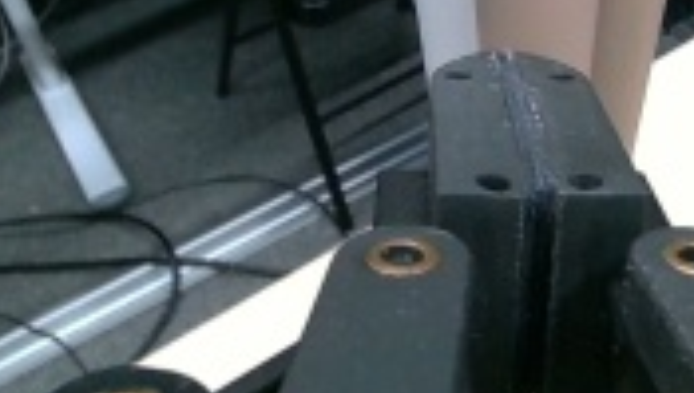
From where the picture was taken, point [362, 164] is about 1.53 metres away.
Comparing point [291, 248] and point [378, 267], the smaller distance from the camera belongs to point [378, 267].
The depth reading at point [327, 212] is 1.46 metres.
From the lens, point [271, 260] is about 1.42 metres away.
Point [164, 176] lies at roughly 1.57 metres from the camera.
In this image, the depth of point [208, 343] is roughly 0.54 metres.
